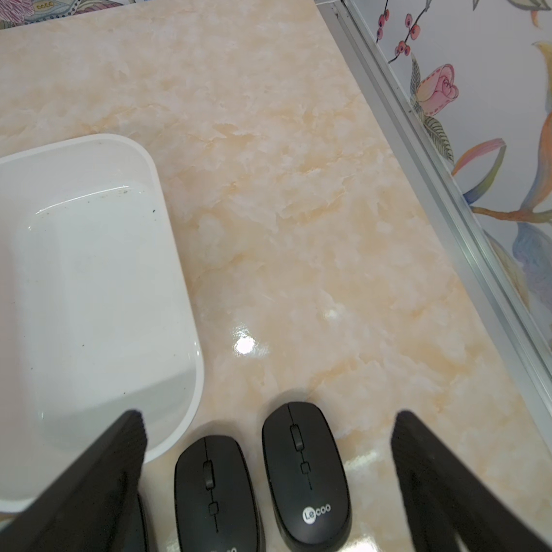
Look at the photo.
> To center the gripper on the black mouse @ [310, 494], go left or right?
I'm going with right.
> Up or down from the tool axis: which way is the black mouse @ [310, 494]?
Move down.
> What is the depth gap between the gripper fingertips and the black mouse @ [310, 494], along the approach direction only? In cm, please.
7.6 cm.
